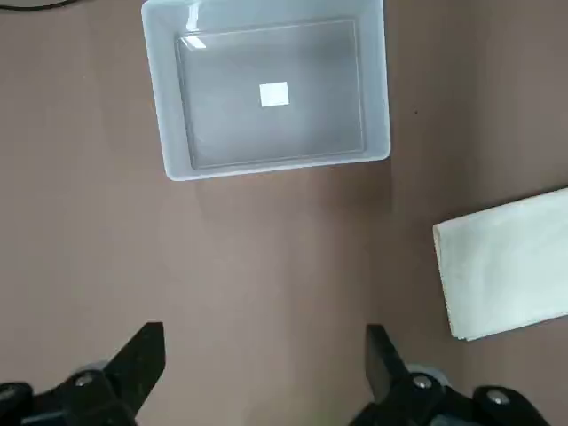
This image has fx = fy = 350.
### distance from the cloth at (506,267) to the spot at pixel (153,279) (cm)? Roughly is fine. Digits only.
63

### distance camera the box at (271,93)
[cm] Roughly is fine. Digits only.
57

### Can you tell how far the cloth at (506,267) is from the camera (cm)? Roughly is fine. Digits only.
61

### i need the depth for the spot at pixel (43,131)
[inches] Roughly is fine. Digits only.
23

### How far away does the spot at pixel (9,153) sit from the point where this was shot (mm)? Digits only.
582

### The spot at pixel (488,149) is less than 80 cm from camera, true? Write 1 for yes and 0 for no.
1

